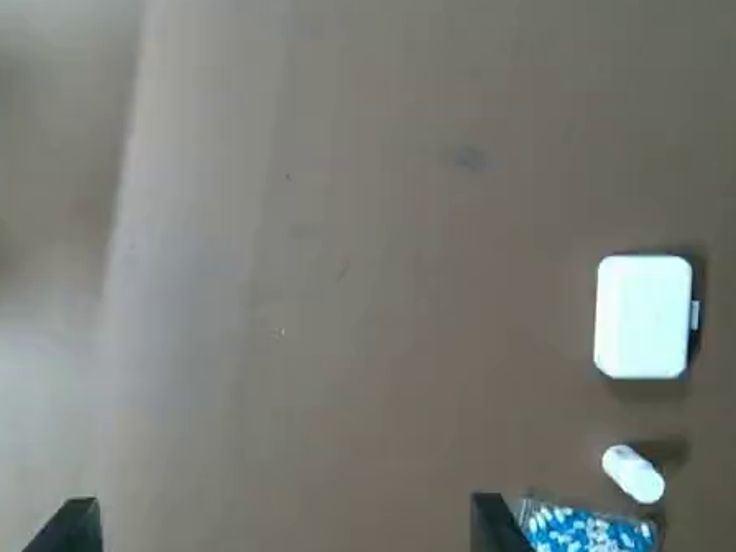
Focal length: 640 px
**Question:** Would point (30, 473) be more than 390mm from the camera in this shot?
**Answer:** yes

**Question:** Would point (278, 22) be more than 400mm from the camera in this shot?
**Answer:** yes

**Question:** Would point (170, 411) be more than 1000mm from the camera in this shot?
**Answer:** no

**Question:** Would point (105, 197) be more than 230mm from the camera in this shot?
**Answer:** yes

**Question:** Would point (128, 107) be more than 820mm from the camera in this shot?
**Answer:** no

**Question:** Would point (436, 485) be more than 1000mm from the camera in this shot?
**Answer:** no

